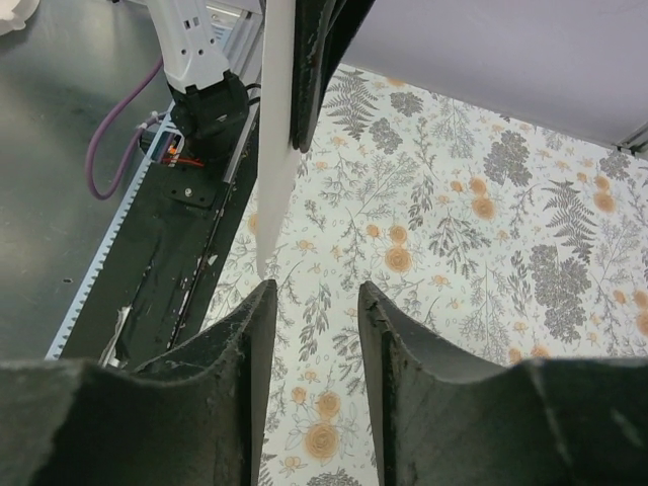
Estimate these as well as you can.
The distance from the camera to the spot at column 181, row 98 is 462 millimeters.
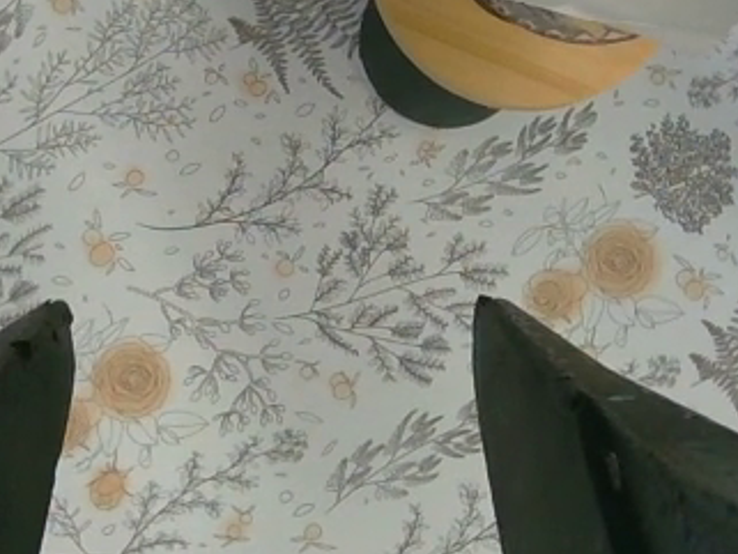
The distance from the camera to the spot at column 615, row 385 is 111 millimeters.
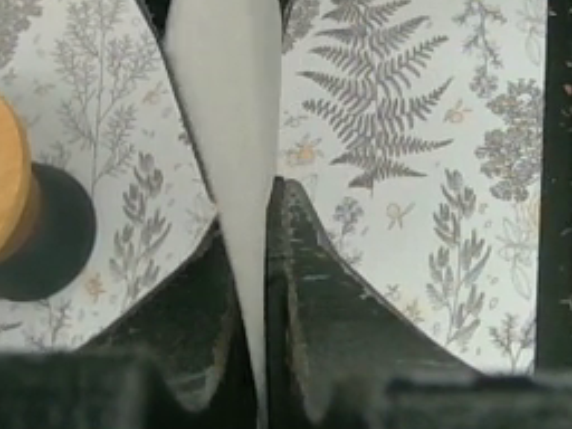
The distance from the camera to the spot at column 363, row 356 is 82 millimeters.
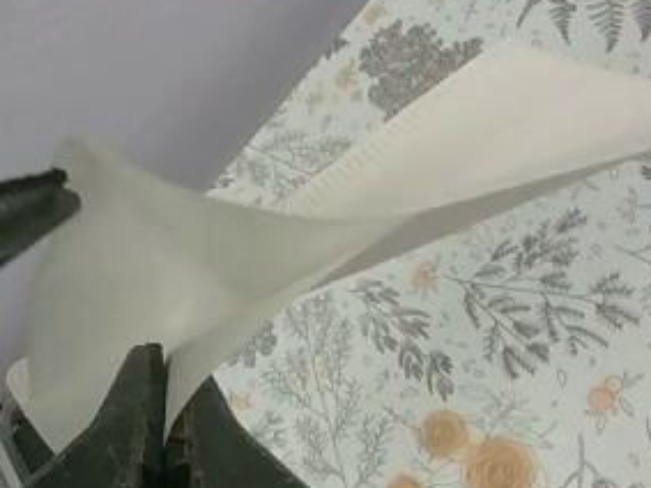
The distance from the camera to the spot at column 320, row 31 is 808 millimeters.
